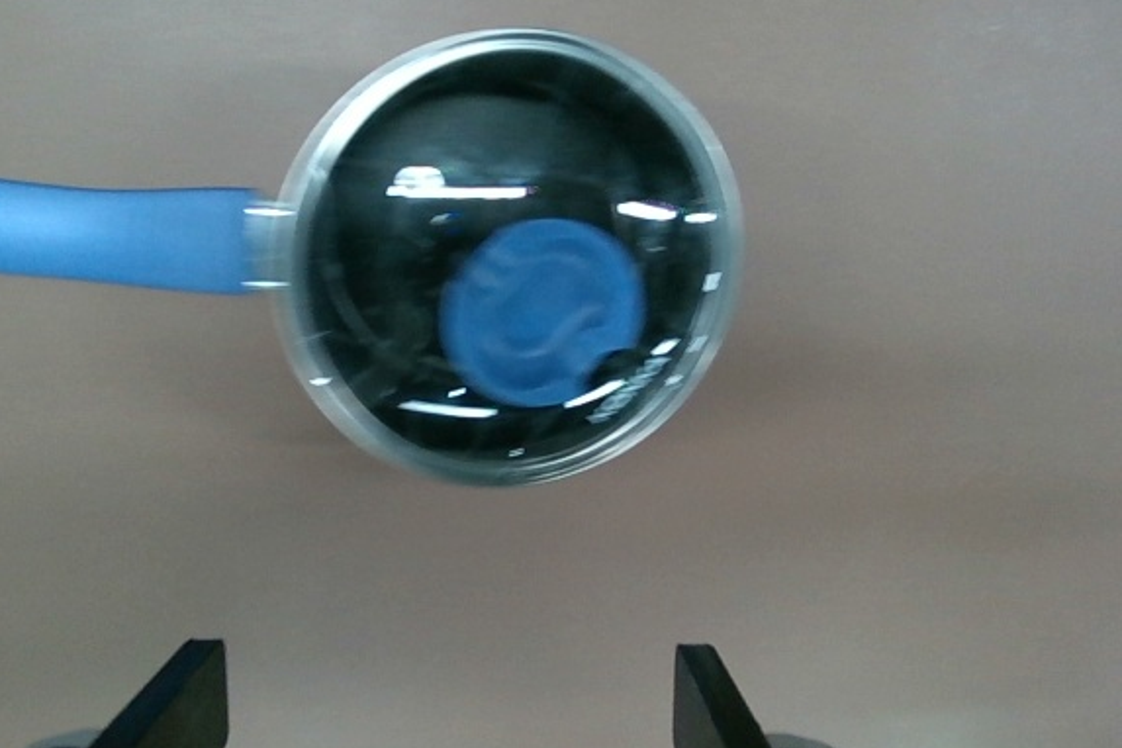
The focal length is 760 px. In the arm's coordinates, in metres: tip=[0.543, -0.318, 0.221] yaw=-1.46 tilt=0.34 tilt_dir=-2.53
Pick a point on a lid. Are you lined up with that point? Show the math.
Lid: at (390, 265)
Going straight down, the gripper lands at: (411, 398)
Error right in the image ≈ -0.004 m
Error up in the image ≈ 0.051 m
Image right, in the arm's axes = (cos(yaw), sin(yaw)) = (cos(-1.46), sin(-1.46)) = (0.111, -0.994)
Image up, in the arm's axes = (-sin(yaw), cos(yaw)) = (0.994, 0.111)
Move = error right × image right + error up × image up = -0.004 × (0.111, -0.994) + 0.051 × (0.994, 0.111) = (0.050, 0.010) m
New position = tip + move = (0.543, -0.318) + (0.050, 0.010) = (0.593, -0.308) m
Distance to move = √(0.050² + 0.010²) = 0.051 m
Lined up (within 0.02 m)? 0.051 ≥ 0.02, so no
